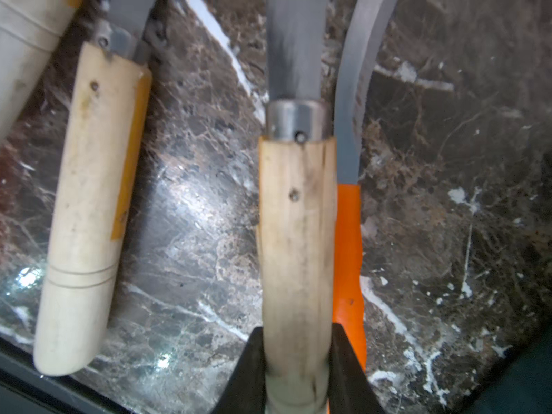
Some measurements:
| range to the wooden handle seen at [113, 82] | 7.8 cm |
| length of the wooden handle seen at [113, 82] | 12.4 cm |
